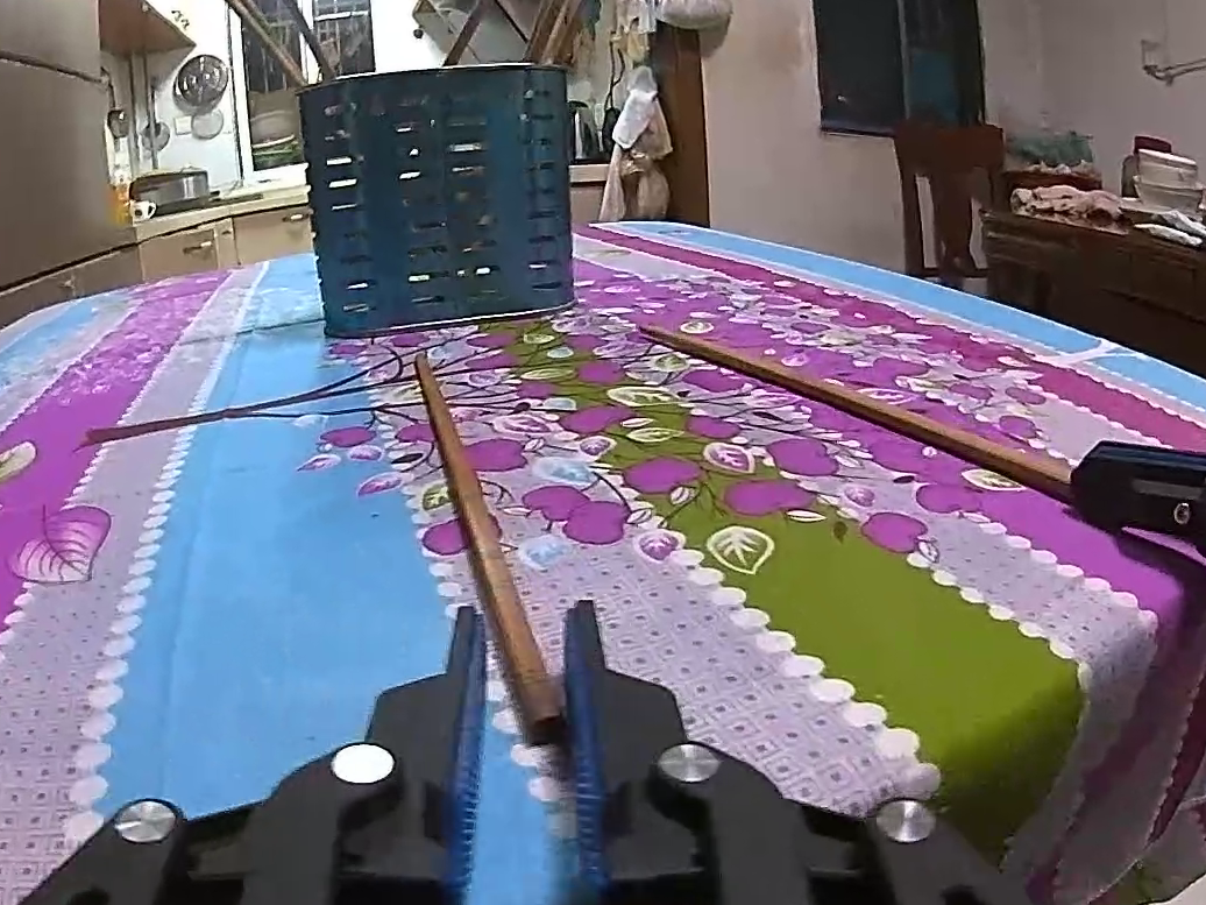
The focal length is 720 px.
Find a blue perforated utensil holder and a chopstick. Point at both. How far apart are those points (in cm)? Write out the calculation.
Blue perforated utensil holder: at (435, 171), depth: about 35.4 cm
Chopstick: at (538, 702), depth: about 11.9 cm
Offset in the image plane: about 19.0 cm
Depth offset = 35.4 - 11.9 = 23.5 cm
Straight-line distance = sqrt(offset in the image plane^2 + depth offset^2) = sqrt(19.0^2 + 23.5^2) = 30.2 cm
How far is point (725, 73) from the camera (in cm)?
150.3
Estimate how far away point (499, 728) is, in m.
0.117
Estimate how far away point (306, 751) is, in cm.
11.2
